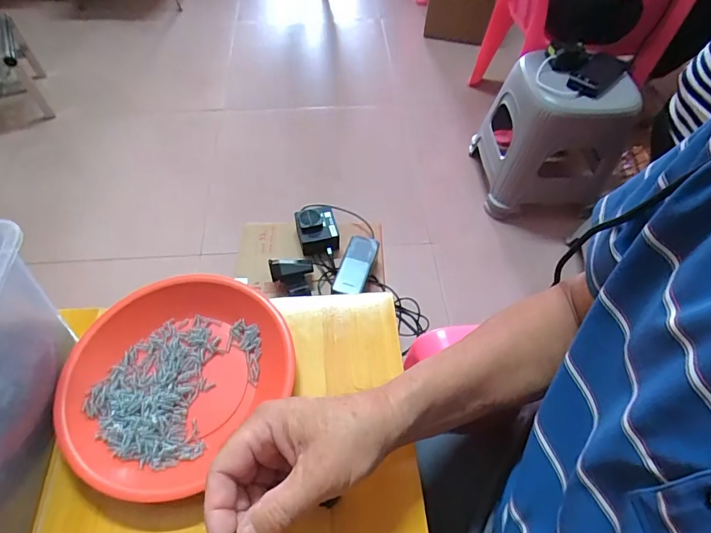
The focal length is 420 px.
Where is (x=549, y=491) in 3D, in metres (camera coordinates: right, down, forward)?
(0.133, 0.155, 0.291)

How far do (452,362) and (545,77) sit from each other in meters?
0.936

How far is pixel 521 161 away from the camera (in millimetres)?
1047

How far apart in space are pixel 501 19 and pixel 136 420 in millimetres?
1521

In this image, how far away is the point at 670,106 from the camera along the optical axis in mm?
756

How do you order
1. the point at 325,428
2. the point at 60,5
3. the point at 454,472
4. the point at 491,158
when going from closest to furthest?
1. the point at 325,428
2. the point at 454,472
3. the point at 491,158
4. the point at 60,5

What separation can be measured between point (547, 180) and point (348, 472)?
104.2cm

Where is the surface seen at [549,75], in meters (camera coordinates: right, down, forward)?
(0.463, -0.455, 1.005)

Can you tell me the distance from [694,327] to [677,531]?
0.096 meters

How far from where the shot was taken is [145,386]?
1.241 feet

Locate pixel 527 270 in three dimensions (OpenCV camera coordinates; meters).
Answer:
(0.450, 0.011, 1.104)

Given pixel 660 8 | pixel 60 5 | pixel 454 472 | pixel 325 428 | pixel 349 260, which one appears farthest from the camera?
pixel 60 5

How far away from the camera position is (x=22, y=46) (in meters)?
1.505

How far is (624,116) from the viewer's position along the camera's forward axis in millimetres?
1030

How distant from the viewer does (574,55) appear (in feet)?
3.357

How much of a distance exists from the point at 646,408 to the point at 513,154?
0.928 metres

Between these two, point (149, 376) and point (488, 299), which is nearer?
point (149, 376)

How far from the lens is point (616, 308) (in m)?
0.272

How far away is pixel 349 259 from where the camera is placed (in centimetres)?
73.0

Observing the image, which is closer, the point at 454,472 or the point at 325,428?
the point at 325,428

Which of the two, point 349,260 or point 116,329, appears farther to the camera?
point 349,260

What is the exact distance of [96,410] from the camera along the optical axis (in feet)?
1.184

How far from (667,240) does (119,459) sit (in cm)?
41.9
